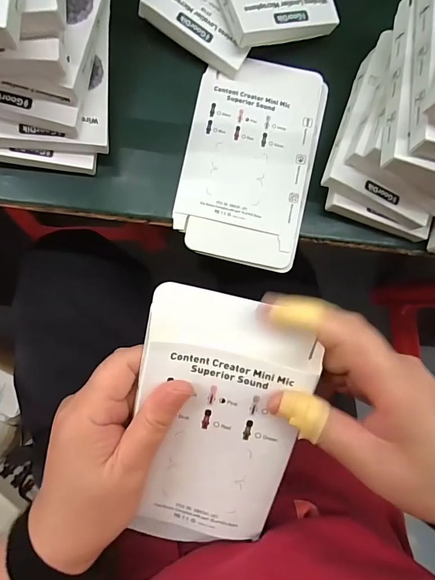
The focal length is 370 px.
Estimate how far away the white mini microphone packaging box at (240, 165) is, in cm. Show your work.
Opposite edges: (268, 62), (228, 260)
Real span ≈ 19.3 cm
Span in the image = sqrt((268 - 228)^2 + (260 - 62)^2) = 202 px
Depth = focal length * real span / span in the image = 370 * 19.3 / 202 = 35.4 cm
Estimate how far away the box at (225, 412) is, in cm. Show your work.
Opposite edges: (203, 288), (203, 542)
Real span ≈ 16.1 cm
Span in the image = 542 - 288 = 254 px
Depth = focal length * real span / span in the image = 370 * 16.1 / 254 = 23.5 cm
